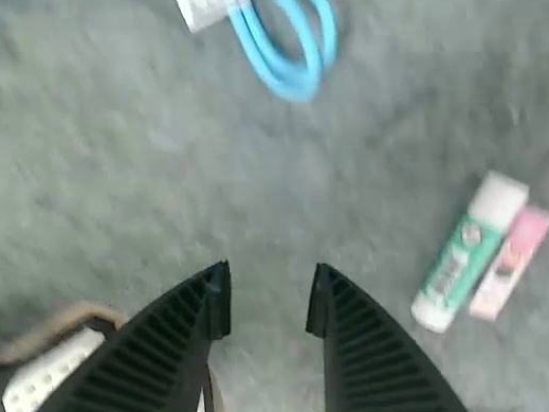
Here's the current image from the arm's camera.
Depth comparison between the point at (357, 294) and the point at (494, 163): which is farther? the point at (494, 163)
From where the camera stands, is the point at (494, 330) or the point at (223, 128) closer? the point at (223, 128)
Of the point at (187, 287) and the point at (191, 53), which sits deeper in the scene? the point at (191, 53)
